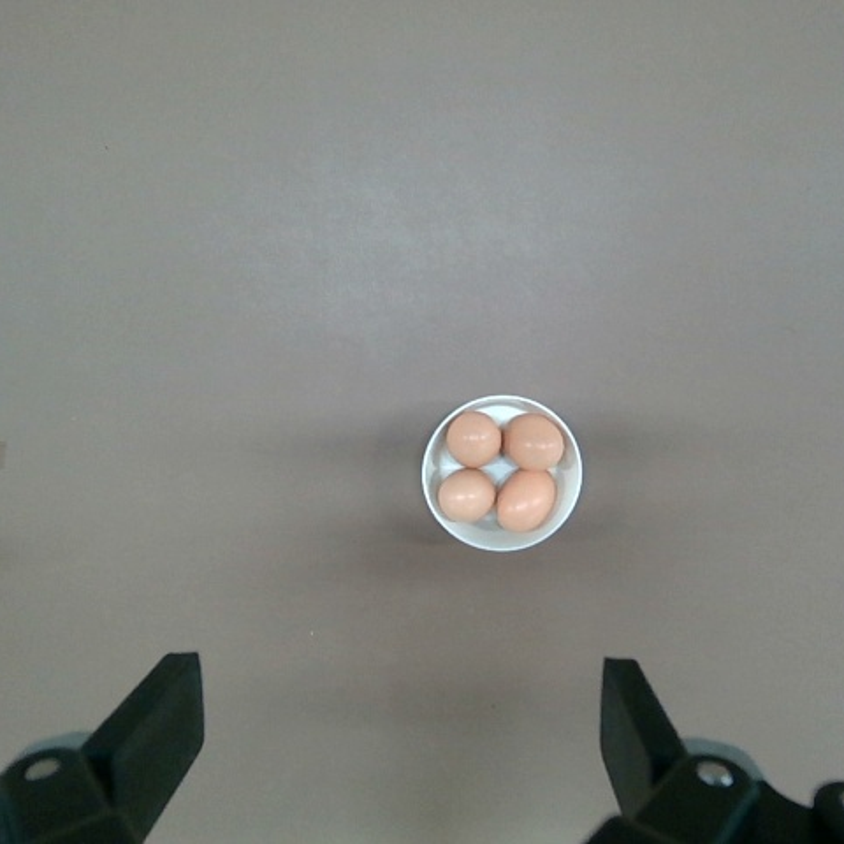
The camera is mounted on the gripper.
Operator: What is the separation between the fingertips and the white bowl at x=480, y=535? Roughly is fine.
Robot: 36 cm
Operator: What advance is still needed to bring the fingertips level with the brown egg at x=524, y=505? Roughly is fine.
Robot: 34 cm
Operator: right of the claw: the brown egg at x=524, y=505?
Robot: yes
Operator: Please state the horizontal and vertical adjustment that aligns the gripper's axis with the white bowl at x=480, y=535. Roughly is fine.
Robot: right by 4 cm / down by 7 cm
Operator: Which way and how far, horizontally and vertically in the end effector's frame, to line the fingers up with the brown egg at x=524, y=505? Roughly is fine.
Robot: right by 7 cm / down by 4 cm
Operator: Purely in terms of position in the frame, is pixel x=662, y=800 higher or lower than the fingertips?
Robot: lower
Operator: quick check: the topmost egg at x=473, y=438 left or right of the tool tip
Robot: right
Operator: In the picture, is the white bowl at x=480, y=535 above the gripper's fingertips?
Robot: yes
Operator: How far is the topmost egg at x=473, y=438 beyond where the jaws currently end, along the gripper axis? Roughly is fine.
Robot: 34 cm
